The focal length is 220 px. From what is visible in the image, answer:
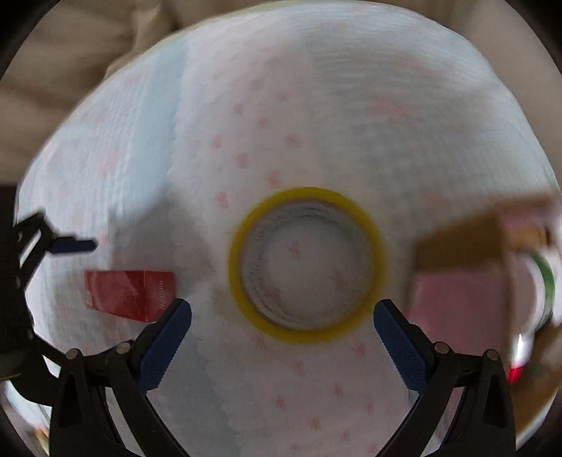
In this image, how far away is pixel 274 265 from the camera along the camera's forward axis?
161 millimetres

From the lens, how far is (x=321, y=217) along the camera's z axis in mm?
160

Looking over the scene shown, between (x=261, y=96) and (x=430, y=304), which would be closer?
(x=430, y=304)

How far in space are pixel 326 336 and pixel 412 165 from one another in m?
0.156

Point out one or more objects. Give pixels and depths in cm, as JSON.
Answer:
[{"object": "yellow tape roll", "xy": [303, 264], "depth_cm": 15.9}]

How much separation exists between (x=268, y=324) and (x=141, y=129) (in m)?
0.275

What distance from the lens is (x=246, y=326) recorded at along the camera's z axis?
0.157m

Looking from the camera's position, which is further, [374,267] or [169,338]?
[374,267]

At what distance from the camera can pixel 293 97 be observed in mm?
182

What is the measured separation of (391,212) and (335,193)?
5.9 cm

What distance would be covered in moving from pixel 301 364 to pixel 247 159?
0.175 m

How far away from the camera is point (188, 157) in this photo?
7.39 inches

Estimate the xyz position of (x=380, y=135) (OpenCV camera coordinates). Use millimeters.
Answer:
(89, -95, 163)

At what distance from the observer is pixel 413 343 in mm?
65

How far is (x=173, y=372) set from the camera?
6.17 inches

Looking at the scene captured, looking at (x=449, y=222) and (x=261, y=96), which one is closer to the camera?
(x=449, y=222)

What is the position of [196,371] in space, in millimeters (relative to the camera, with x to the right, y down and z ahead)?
(-75, 116, 155)

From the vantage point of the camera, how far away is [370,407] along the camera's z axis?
0.129 metres
